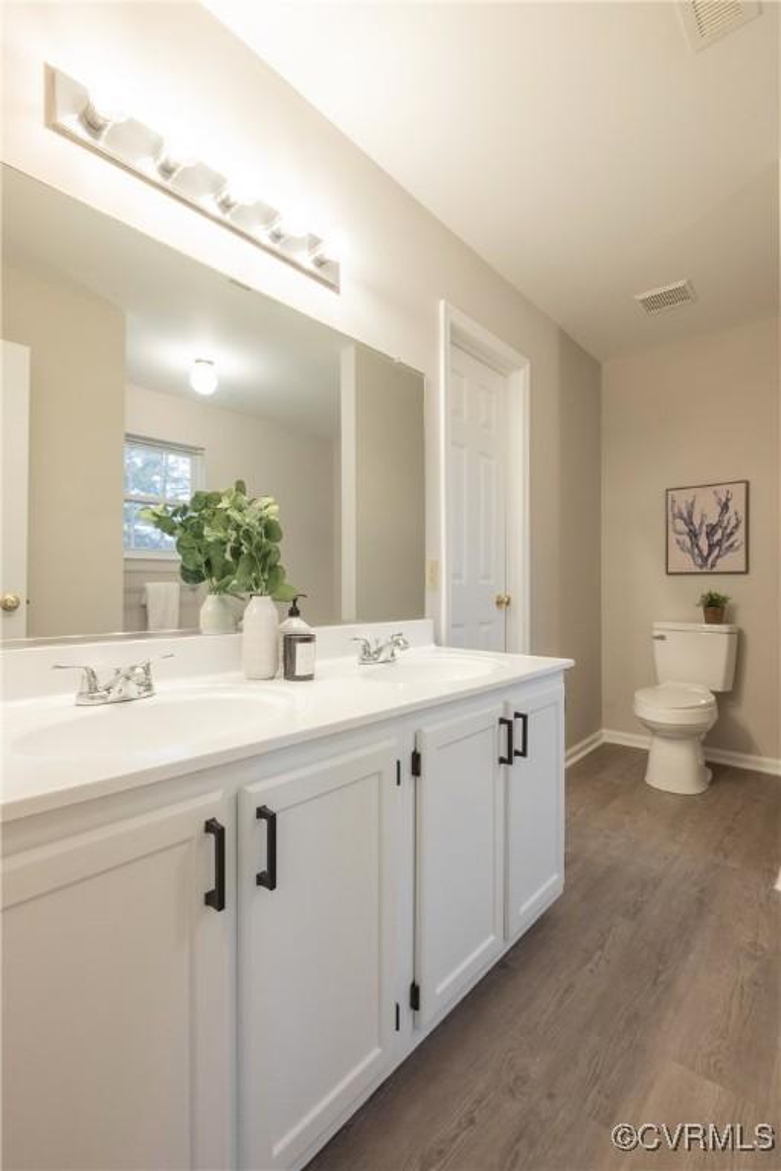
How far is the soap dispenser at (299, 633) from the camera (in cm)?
138.2
